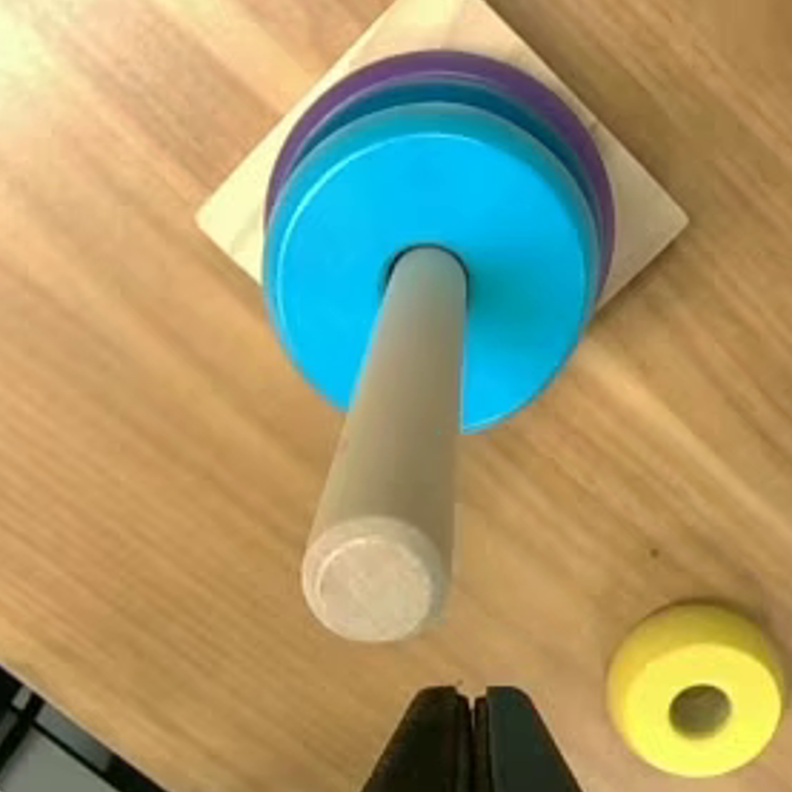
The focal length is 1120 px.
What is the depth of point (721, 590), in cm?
31.3
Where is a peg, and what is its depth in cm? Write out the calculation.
Position in the image: (404, 433)
Opposite edges: (338, 439), (455, 452)
Size in the image = sqrt((455 - 338)^2 + (452 - 439)^2) = 118 px
Actual size: about 1.3 cm
Depth = focal length * actual size / size in the image = 1120 * 1.3 / 118 = 12.3 cm
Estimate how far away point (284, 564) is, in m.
0.310
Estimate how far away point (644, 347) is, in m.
0.291
